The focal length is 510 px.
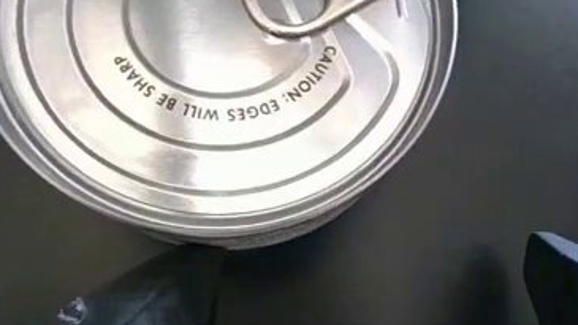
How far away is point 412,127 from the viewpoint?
0.088 m

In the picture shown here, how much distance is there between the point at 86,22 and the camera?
0.093 m

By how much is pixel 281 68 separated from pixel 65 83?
0.119 feet

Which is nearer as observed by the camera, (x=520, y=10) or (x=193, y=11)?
(x=193, y=11)

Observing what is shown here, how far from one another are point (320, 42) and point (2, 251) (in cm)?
8.3

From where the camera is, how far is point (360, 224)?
12.2cm

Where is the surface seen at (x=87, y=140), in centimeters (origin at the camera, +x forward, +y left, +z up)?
(8.7, 3.3, 0.4)

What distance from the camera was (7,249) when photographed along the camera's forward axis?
11.7cm

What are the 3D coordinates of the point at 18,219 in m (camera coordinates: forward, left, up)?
(0.119, 0.060, -0.013)

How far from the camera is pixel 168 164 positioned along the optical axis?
0.088 meters

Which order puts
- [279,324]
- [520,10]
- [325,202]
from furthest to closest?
[520,10]
[279,324]
[325,202]

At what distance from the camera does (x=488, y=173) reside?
0.127 metres

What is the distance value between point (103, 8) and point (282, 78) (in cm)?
3.4

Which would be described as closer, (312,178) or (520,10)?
(312,178)

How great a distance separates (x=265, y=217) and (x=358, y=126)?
0.075 ft

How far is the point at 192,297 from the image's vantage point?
92 millimetres

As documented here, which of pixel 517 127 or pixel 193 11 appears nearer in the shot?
pixel 193 11

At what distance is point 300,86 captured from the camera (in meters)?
0.092

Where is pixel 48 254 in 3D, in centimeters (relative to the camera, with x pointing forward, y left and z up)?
(11.7, 5.2, -2.0)

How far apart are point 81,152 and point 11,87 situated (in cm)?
1.5

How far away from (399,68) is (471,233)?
52mm

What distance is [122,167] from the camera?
0.087 m

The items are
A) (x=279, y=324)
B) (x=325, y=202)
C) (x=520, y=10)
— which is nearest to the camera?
(x=325, y=202)
